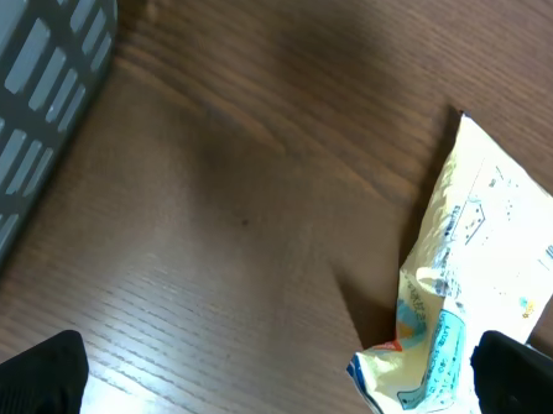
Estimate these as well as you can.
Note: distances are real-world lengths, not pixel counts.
Operator: What is the Euclidean distance between the spot at pixel <146, 137> and the spot at pixel <551, 370>?
Robot: The distance of the spot at pixel <146, 137> from the spot at pixel <551, 370> is about 9.5 inches.
Operator: From the camera, how far is the spot at pixel <24, 320>?
Robot: From the viewpoint of this photo, the spot at pixel <24, 320> is 9.4 inches away.
Operator: Kindly provide the distance between the spot at pixel <244, 48> and the spot at pixel <47, 194>.
Robot: A string stretched from the spot at pixel <244, 48> to the spot at pixel <47, 194> would measure 6.2 inches.
Operator: Which object has the greater depth, the spot at pixel <551, 370> or the spot at pixel <212, 19>?
Robot: Of the pair the spot at pixel <551, 370> and the spot at pixel <212, 19>, the one farther out is the spot at pixel <212, 19>.
